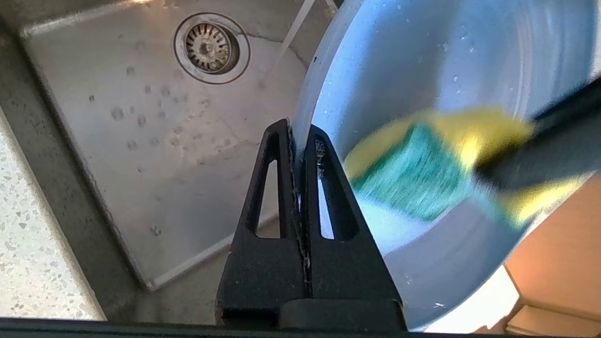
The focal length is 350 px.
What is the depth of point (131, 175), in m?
0.46
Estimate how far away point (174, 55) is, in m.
0.50
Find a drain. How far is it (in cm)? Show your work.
Position in the image: (211, 43)
Endpoints: (174, 48), (249, 48)
Span in the image = 249 - 174 = 75 px
True span ~ 11.4 cm
Depth = focal length * true span / span in the image = 350 * 11.4 / 75 = 53.2 cm
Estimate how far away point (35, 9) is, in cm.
41.2
